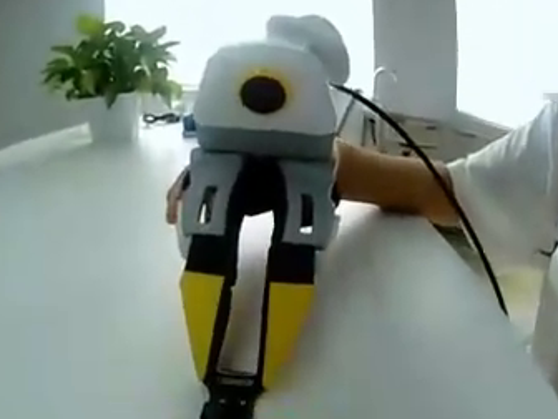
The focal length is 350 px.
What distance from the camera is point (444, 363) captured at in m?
0.170

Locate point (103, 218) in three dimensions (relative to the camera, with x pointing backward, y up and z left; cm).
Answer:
(-33.6, -0.5, 18.1)

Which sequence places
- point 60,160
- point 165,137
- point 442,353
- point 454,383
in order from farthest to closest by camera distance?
point 165,137 > point 60,160 > point 442,353 > point 454,383

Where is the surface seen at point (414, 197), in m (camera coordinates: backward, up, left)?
(-0.379, 0.019, -0.154)

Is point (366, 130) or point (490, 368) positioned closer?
point (490, 368)

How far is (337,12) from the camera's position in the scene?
2.039 m

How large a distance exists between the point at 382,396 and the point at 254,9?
7.579 feet

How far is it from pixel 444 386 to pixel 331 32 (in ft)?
0.657

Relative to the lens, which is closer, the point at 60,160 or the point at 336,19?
the point at 60,160

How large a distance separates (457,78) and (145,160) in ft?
7.676

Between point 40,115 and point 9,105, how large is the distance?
0.321 m

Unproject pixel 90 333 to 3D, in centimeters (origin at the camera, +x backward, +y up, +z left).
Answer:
(-16.9, -6.8, 10.6)

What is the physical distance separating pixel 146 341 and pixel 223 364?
4.5 centimetres

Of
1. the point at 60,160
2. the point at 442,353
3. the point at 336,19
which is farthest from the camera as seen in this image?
the point at 336,19

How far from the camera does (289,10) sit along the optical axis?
2.019m

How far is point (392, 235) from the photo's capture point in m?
0.335

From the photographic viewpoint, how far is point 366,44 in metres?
2.110

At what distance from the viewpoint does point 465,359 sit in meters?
0.172

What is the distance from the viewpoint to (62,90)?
767 millimetres

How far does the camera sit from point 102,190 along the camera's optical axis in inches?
17.01

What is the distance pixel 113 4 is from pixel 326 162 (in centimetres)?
244.0

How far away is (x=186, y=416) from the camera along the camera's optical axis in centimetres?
12.7

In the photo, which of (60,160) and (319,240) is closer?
(319,240)
